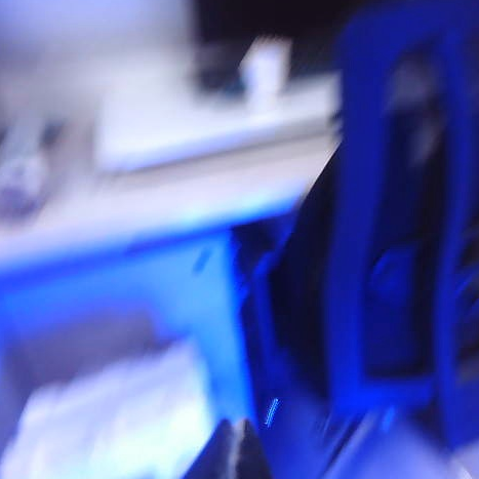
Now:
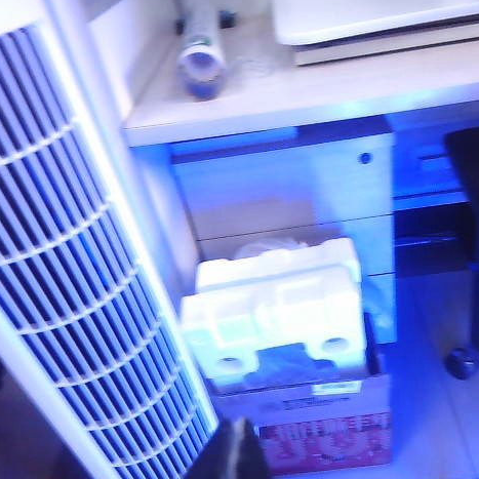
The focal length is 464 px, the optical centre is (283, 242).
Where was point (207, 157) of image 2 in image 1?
[29, 281]
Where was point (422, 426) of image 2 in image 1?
out of view
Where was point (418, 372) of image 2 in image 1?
[280, 466]
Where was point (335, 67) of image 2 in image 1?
[157, 186]
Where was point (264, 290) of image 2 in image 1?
[102, 417]
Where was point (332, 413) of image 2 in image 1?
out of view
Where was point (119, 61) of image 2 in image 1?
out of view
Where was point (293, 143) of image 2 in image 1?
[124, 257]
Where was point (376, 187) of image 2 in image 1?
[213, 289]
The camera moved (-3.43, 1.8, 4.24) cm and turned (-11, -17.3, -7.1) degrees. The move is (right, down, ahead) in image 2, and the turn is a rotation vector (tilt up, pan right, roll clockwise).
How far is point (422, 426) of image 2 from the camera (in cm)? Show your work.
Same point in image 1: out of view, so can't triangulate
Depth by eye ≈ 94.9 cm
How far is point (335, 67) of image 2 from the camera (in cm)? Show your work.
Same point in image 1: (157, 186)
Lens distortion: small
Corrected for the turn = (157, 186) rotated by (11, 17.3, 7.1) degrees = (311, 88)
Parallax in x = 311 - 335 = -24 px
Pixels from centre = 311 - 283 = 28 px
Depth = (focal length × move right - pixels from centre × move ahead) / parallax = (464 × (-3.43) - 28 × 4.24) / (-24) = (-1591.52 - 118.72) / (-24) = -1710.24 / (-24) = 71.3 cm
